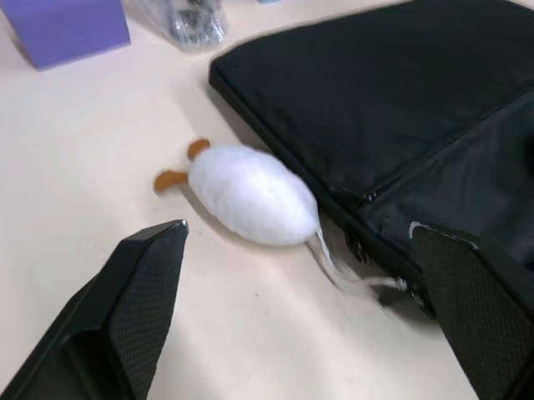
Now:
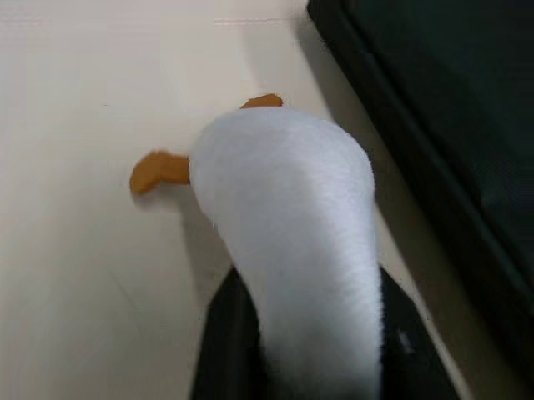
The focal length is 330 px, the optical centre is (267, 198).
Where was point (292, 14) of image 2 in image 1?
[200, 80]
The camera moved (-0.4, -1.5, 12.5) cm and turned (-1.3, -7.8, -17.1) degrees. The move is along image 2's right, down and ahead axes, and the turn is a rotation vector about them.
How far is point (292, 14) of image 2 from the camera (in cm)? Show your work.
In image 1: (200, 80)
Lens distortion: small
With the camera's turn undone = (200, 80) rotated by (1.3, 7.8, 17.1) degrees = (283, 65)
Shift in y = 65 − 14 = 51 px
Pixels from centre = 65 − 198 = -133 px
Depth = (focal length × move down − pixels from centre × move ahead) ÷ shift = (330 × (-1.5) − (-133) × 12.5) ÷ 51 = (-495 − (-1662.5)) ÷ 51 = 1167.5 ÷ 51 = 22.9 cm
